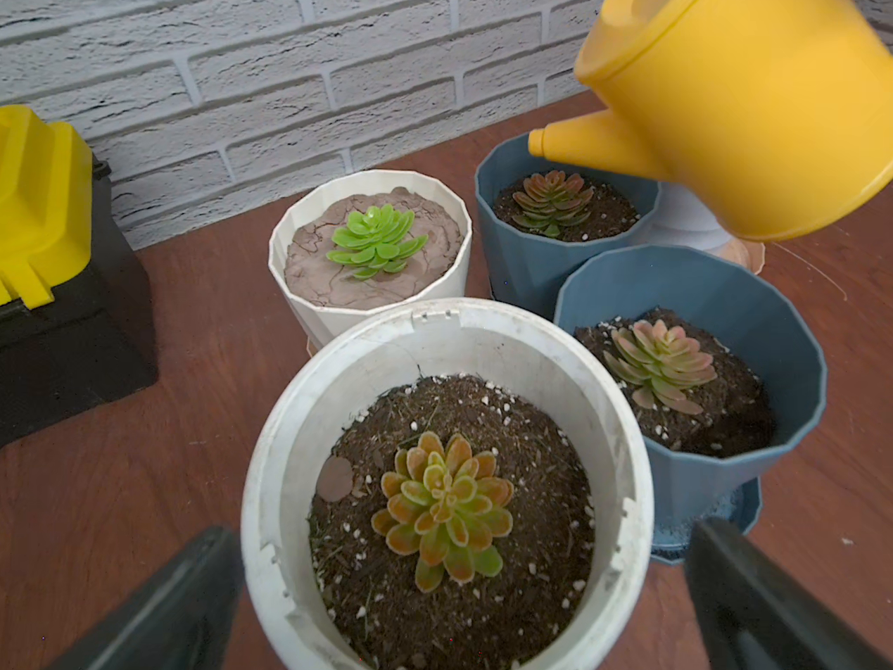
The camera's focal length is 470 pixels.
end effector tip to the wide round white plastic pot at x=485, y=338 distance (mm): 167
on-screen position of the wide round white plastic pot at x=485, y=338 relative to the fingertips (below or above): above
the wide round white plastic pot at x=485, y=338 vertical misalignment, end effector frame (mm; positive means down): 62
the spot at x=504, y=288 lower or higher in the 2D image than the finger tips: higher
